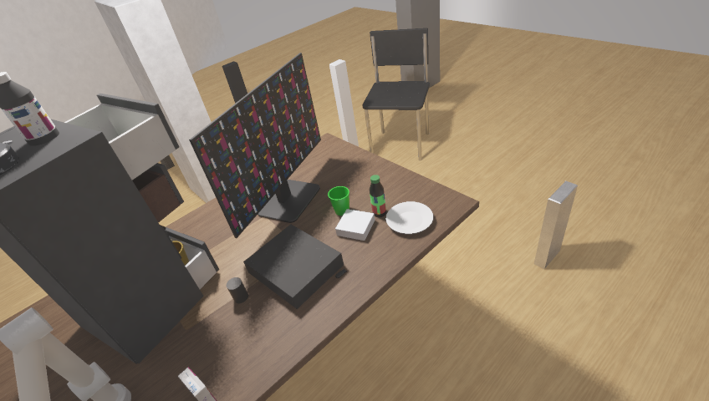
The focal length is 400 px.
Need depth of the plate @ <409, 217> from the camera. In centimetres, please.
Answer:
134.8
How far back is the monitor @ <262, 149> relative to the bottle @ <25, 112>, as seen by the camera? In centimetres, please.
Answer:
49.9
The box @ <294, 265>: more than 70 cm from the lens or not? Answer yes or no.
Answer:
yes
